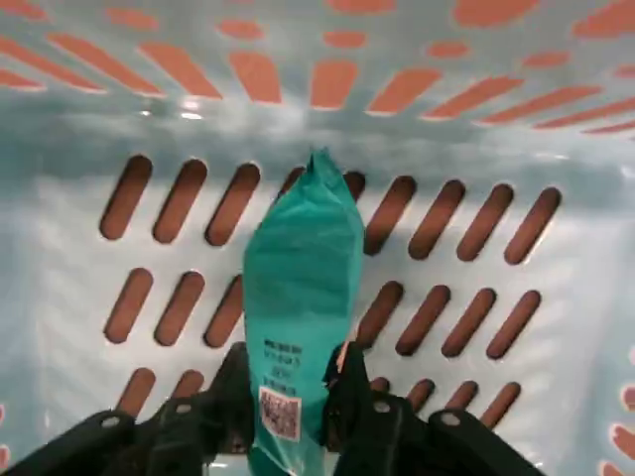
What is the depth value of the point at (356, 320)? (in cm)
17.4 centimetres
What depth does the camera see the point at (548, 162) at? (in cm)
16.3 centimetres
Kindly provide the distance between the point at (476, 20) and the point at (533, 192). (in cm)
12.8 centimetres
